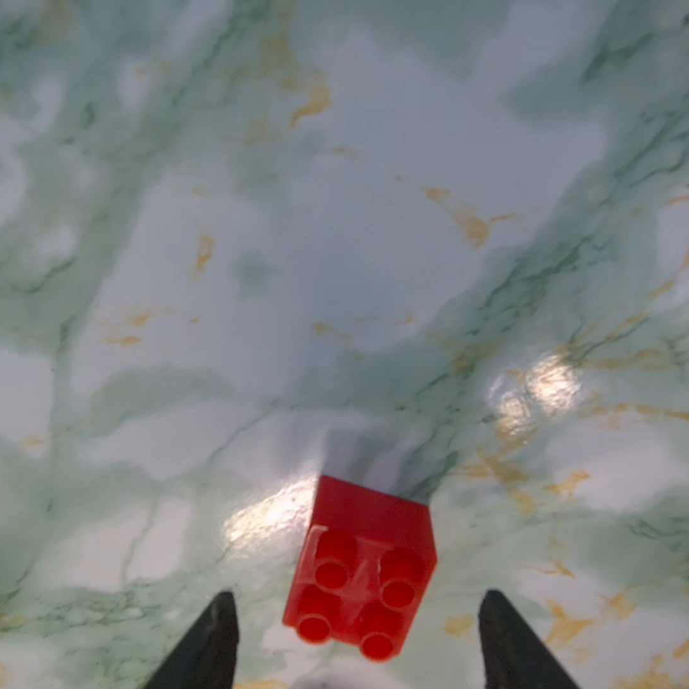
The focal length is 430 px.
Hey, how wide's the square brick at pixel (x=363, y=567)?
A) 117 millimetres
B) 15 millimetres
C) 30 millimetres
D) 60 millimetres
C) 30 millimetres
